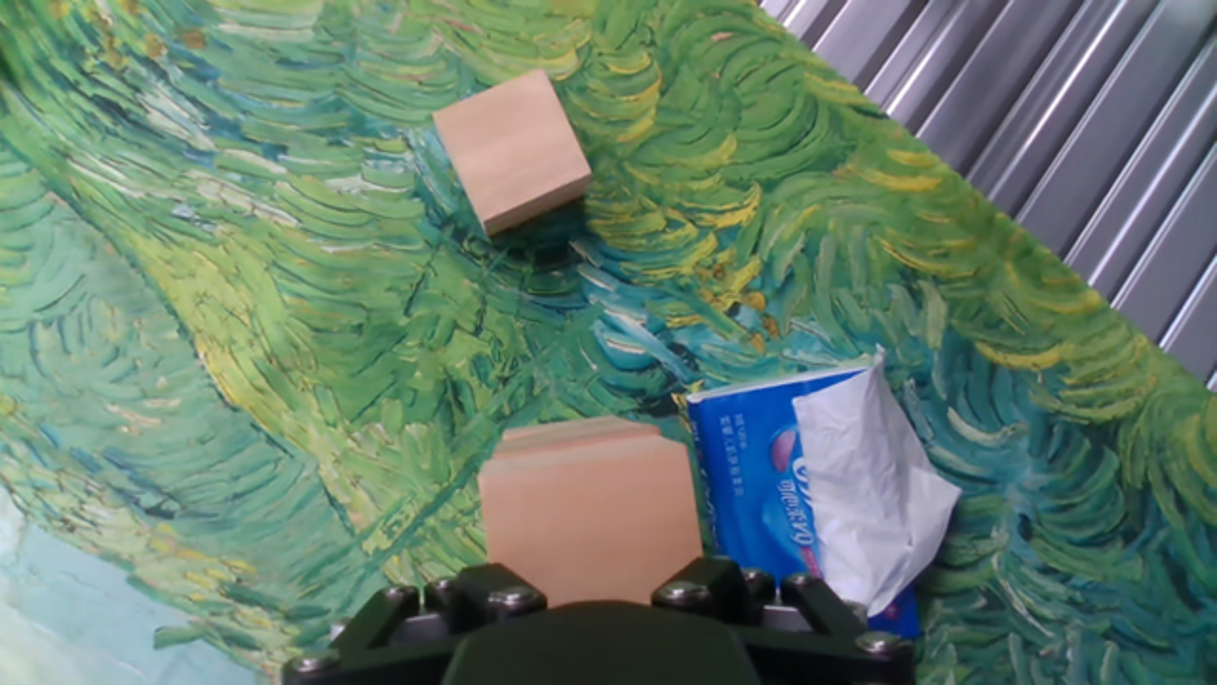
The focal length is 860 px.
Q: Taking the block located at (504, 130) as the fixed target, in which direction, right or left, must the blue packet travel within the frame?
A: Left
Q: Does the block located at (504, 130) come in wider than 100 millimetres?
A: No
Q: Direction in the image for moving the blue packet to the block located at (504, 130)? Answer up or down.
A: Up
